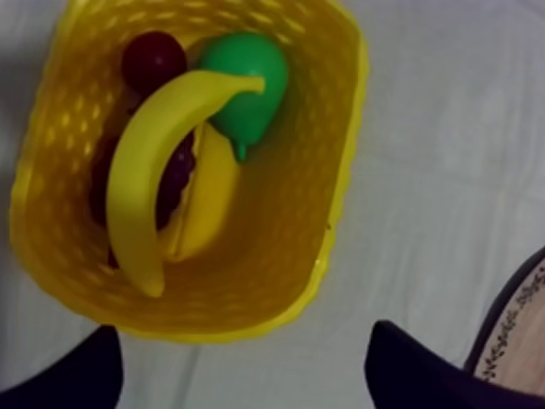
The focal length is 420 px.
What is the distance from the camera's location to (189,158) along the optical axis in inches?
11.79

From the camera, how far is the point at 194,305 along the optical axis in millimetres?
252

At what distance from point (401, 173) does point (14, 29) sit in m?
0.387

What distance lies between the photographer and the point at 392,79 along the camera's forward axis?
36.2cm

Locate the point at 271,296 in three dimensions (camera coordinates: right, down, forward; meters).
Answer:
(0.000, 0.054, 0.246)

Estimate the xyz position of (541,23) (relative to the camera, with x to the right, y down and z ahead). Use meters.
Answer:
(0.312, -0.205, 0.377)

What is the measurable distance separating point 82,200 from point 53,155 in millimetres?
45

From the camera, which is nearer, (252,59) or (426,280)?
(252,59)

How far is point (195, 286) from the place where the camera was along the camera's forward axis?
275 mm

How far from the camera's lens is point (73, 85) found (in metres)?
0.244

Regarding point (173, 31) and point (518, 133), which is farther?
point (518, 133)

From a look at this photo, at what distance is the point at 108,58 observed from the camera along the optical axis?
0.886 feet

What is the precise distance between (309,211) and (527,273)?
0.934ft

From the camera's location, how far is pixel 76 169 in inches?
10.54

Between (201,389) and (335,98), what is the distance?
0.907 ft

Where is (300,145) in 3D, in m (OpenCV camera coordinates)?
(0.019, -0.040, 0.284)

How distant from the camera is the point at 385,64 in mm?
361

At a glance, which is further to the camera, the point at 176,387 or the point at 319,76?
the point at 176,387

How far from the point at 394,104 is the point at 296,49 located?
12.1cm

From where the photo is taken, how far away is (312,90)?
0.918 ft

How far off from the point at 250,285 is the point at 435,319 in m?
0.213
